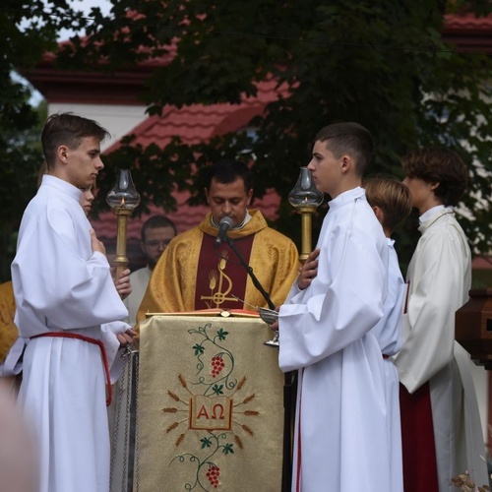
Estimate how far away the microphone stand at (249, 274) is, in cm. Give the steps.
Edges: (226, 236), (274, 309)
Actual size across the view ≈ 39.9 cm
Size in the image = sqrt((274 - 226)^2 + (309 - 236)^2) = 87 px
Focal length ≈ 2680 px
Distance from the camera = focal length * actual size / size in the image = 2680 * 39.9 / 87 = 1229.1 cm
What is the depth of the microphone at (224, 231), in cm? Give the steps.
Edges: (226, 215), (220, 243)
Actual size across the view ≈ 13.1 cm
Size in the image = sqrt((226 - 220)^2 + (243 - 215)^2) = 29 px
Distance from the camera = focal length * actual size / size in the image = 2680 * 13.1 / 29 = 1210.6 cm
